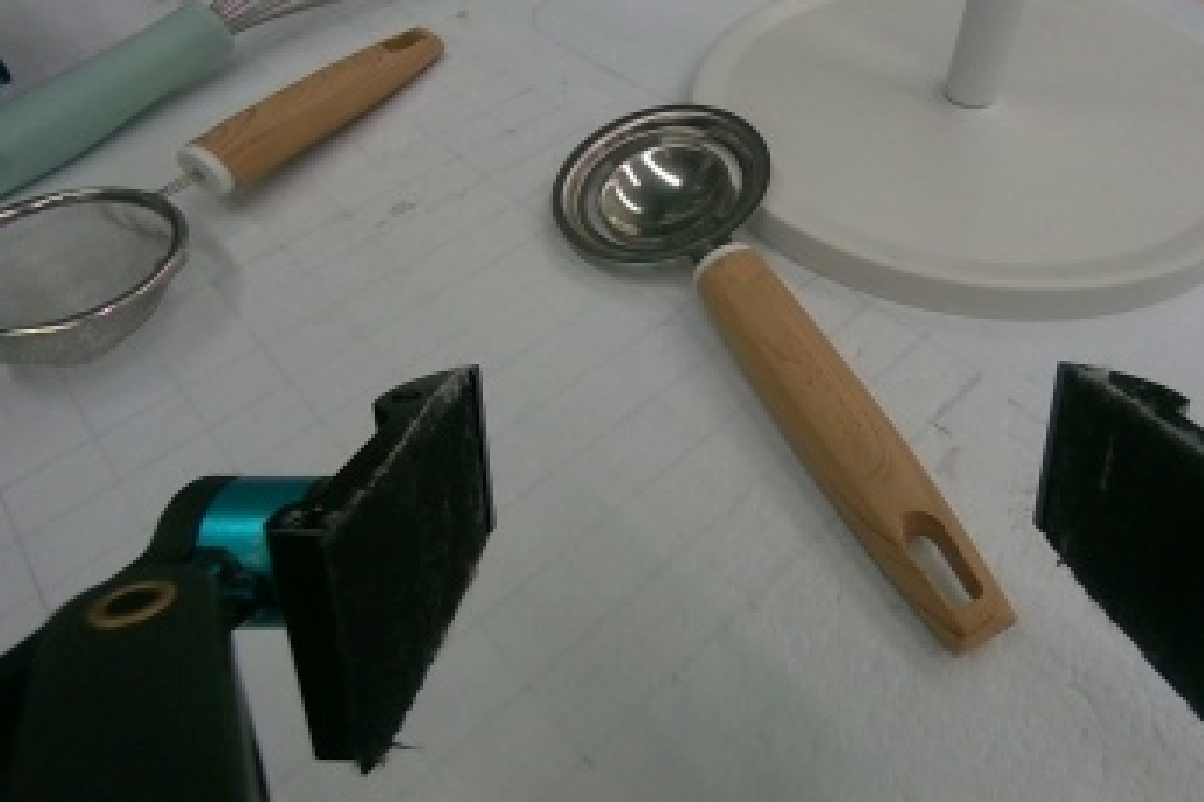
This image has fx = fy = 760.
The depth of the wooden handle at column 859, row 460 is 178 millimetres.
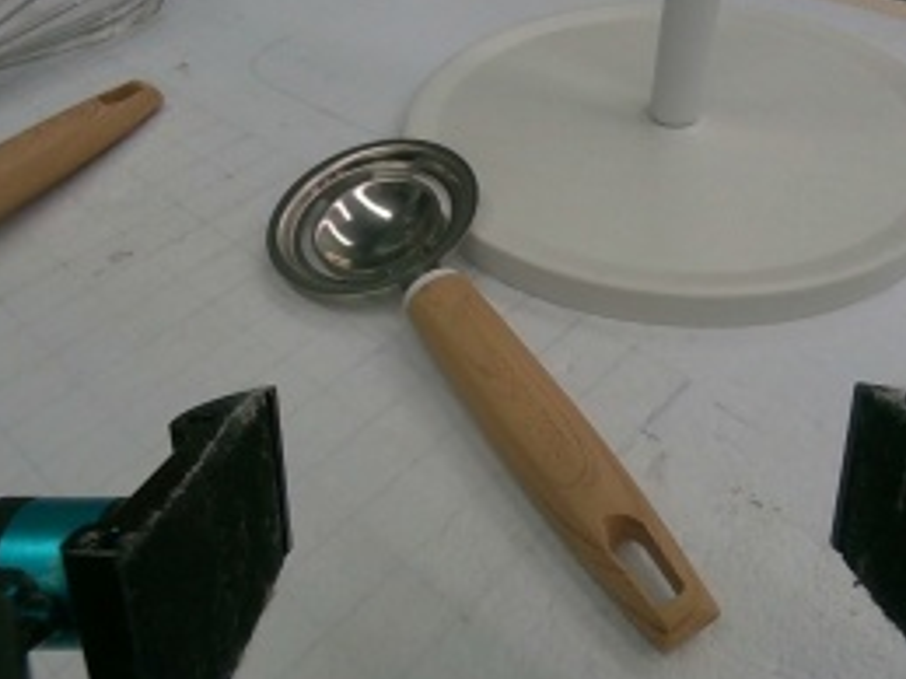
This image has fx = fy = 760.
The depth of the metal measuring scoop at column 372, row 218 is 256 millimetres.
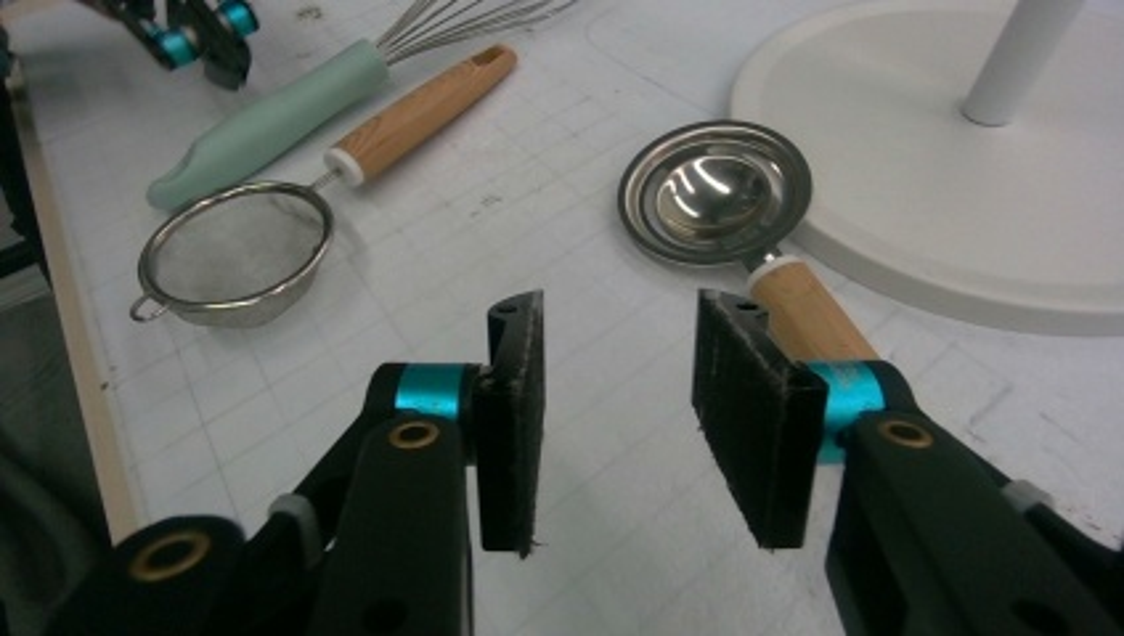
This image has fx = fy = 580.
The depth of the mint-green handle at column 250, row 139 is 270 millimetres.
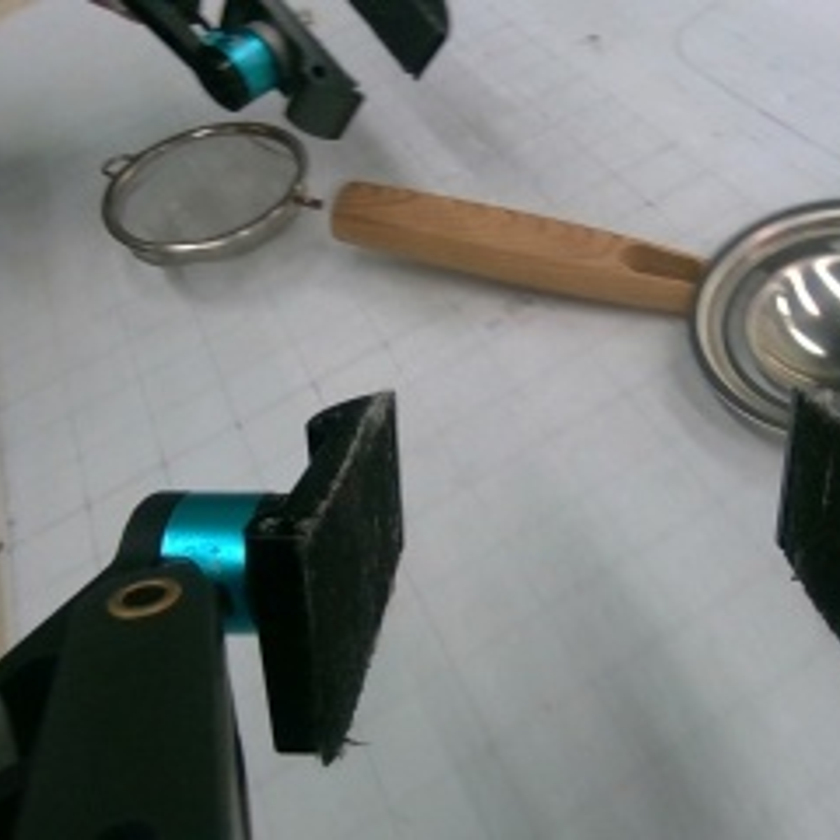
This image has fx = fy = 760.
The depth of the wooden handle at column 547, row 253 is 212 millimetres.
